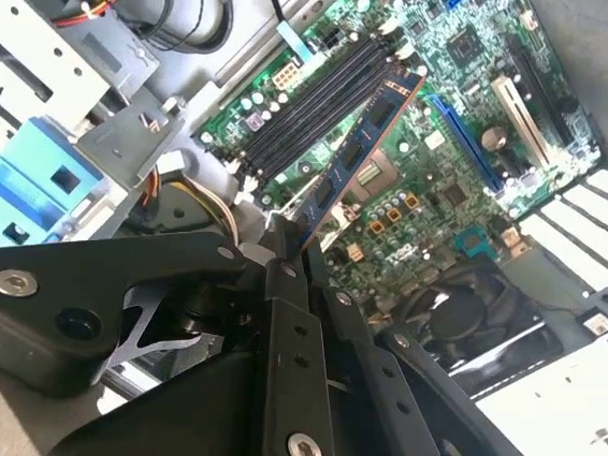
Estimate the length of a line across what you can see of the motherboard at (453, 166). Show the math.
Real size ~ 25.2 cm
Endpoints: (317, 21), (528, 247)
Size in the image = sqrt((528 - 317)**2 + (247 - 21)**2) = 309 px
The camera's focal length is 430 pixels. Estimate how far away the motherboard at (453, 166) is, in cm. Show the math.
Depth = focal length * real size / size in the image = 430 * 25.2 / 309 = 35.1 cm
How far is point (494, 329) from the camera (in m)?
0.29
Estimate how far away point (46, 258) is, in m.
0.08
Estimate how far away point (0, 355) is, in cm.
6.5
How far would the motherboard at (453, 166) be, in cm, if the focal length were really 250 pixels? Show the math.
Depth = focal length * real size / size in the image = 250 * 25.2 / 309 = 20.4 cm
